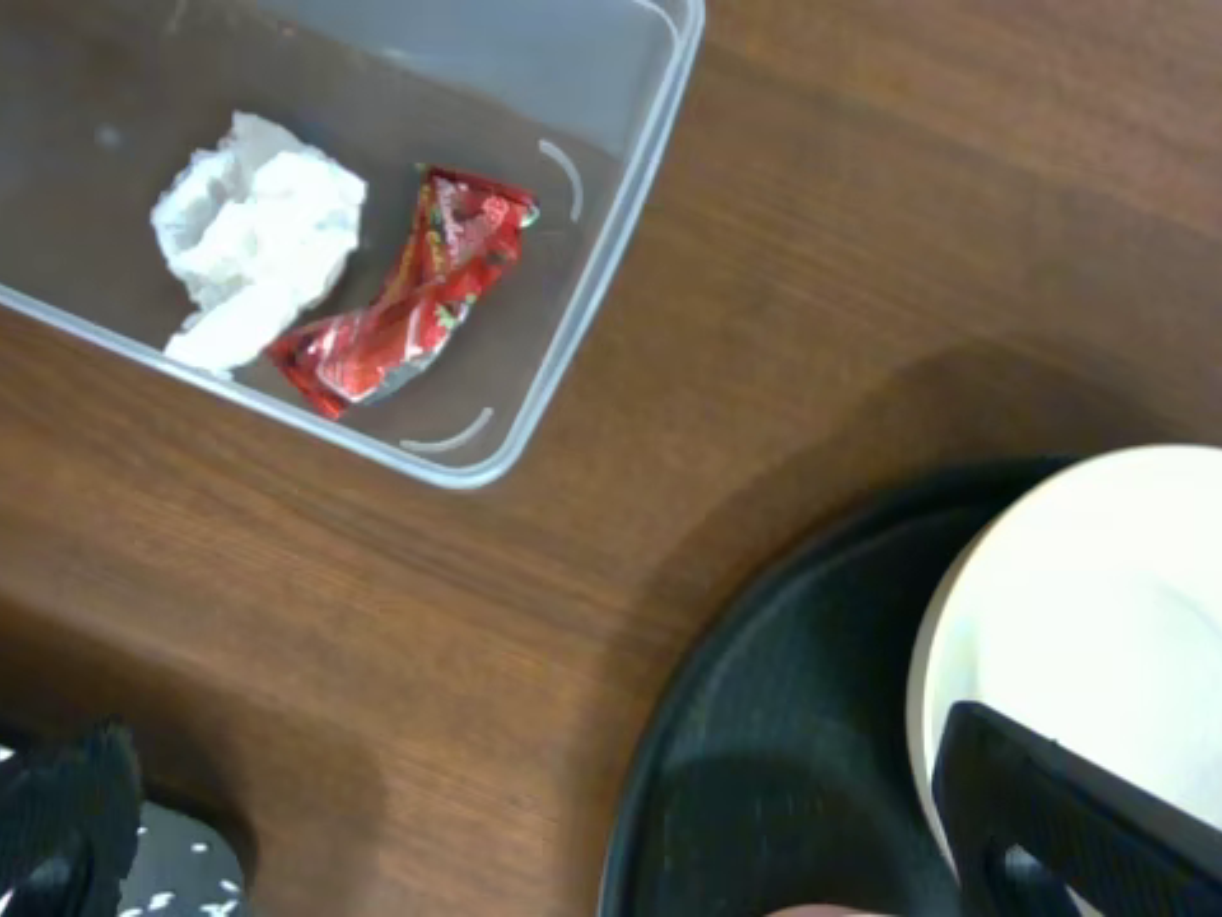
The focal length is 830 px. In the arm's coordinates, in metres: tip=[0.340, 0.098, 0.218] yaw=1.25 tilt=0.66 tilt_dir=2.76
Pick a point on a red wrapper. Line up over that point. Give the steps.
Red wrapper: pixel (352, 355)
Spot straight below the gripper: (513, 668)
Gap right in the image ~ -0.060 m
Gap up in the image ~ 0.111 m
Image right, in the arm's axes = (cos(yaw), sin(yaw)) = (cos(1.25), sin(1.25)) = (0.315, 0.949)
Image up, in the arm's axes = (-sin(yaw), cos(yaw)) = (-0.949, 0.315)
Move = gap right * image right + gap up * image up = -0.060 * (0.315, 0.949) + 0.111 * (-0.949, 0.315) = (-0.124, -0.022) m
Goal = tip + move = (0.340, 0.098) + (-0.124, -0.022) = (0.216, 0.076) m
Length of the move = sqrt((-0.124)**2 + (-0.022)**2) = 0.126 m
Lined up to begin with (within 0.02 m)? 0.126 >= 0.02, so no
